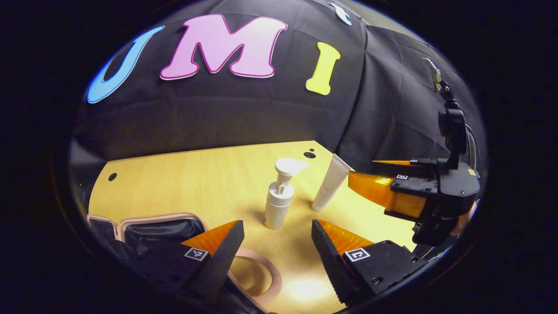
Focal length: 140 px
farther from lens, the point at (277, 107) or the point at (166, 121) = The point at (277, 107).
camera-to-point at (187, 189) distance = 337 millimeters.
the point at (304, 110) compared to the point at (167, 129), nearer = The point at (167, 129).
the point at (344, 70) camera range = 478 millimeters.
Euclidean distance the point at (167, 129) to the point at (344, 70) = 786 millimeters.
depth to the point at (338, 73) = 483 millimeters.
